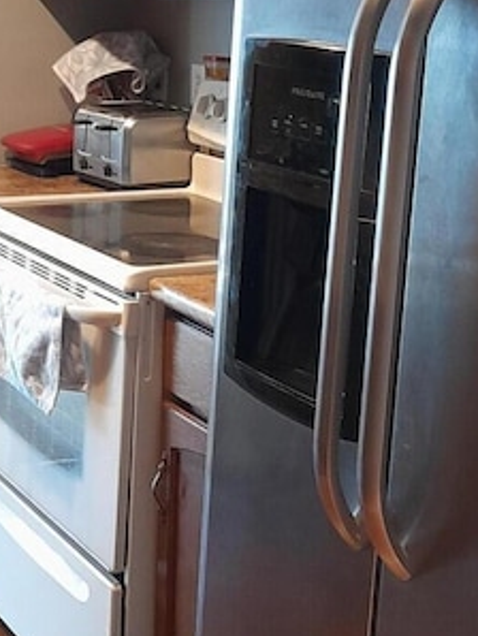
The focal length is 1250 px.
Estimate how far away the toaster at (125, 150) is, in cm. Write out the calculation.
Edge pixels: (72, 148), (193, 148)
Actual size ≈ 29.8 cm
Size in the image = 193 − 72 = 121 px
Depth = focal length × actual size / size in the image = 1250 × 29.8 / 121 = 307.9 cm
